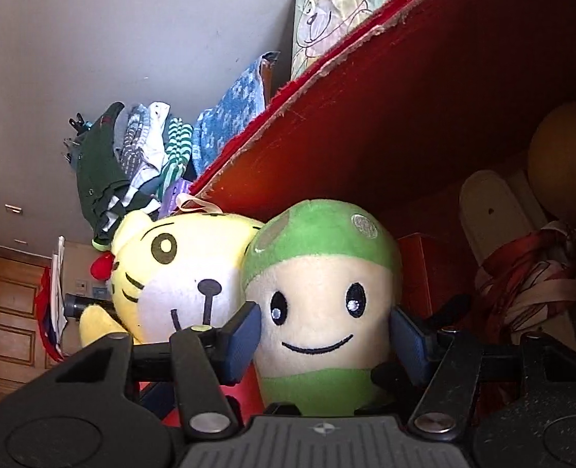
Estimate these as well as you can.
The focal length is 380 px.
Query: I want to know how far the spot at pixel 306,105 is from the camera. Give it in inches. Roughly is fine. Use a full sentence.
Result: The camera sees the spot at pixel 306,105 at a depth of 6 inches.
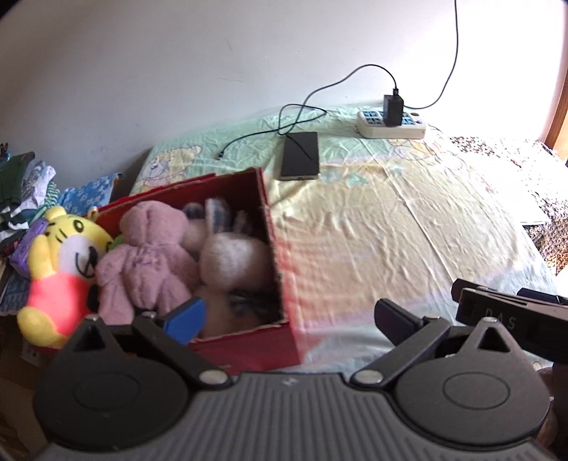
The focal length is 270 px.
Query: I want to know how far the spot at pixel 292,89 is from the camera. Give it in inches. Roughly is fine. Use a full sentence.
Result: The camera sees the spot at pixel 292,89 at a depth of 24 inches.
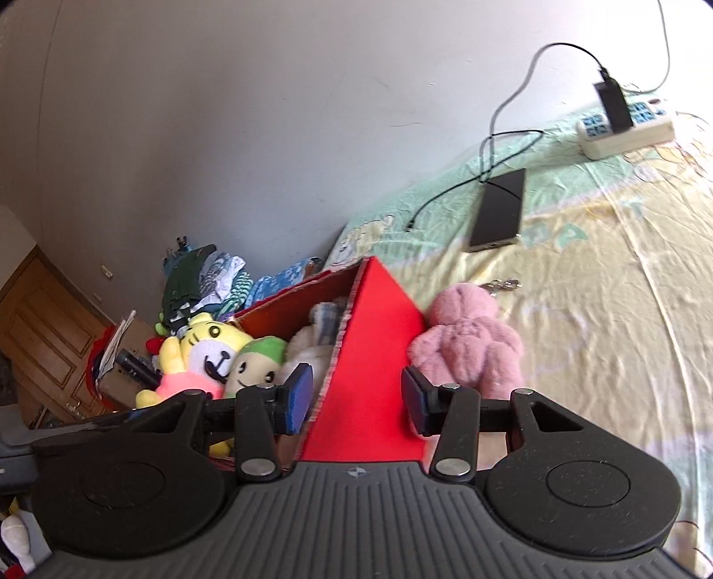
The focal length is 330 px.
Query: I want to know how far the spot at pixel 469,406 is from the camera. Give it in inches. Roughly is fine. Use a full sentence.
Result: The camera sees the spot at pixel 469,406 at a depth of 3 inches.
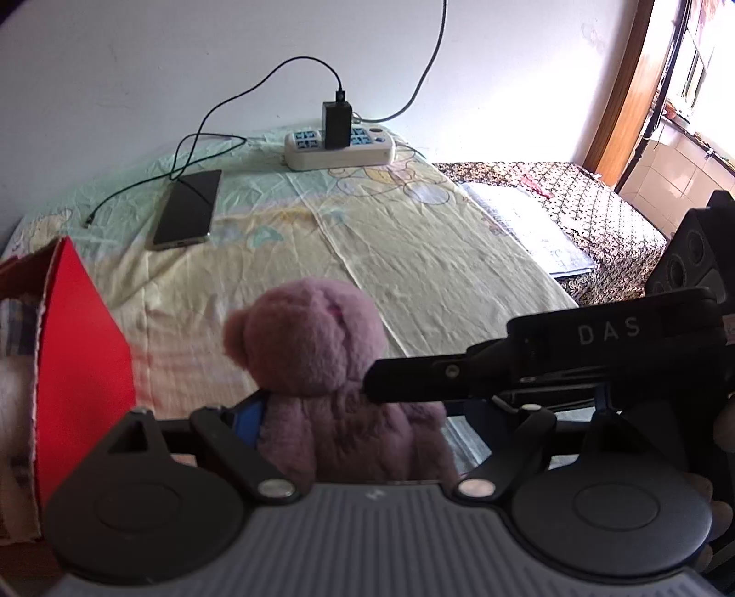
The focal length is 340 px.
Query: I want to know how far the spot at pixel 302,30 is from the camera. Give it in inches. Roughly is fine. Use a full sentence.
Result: The camera sees the spot at pixel 302,30 at a depth of 18 inches.
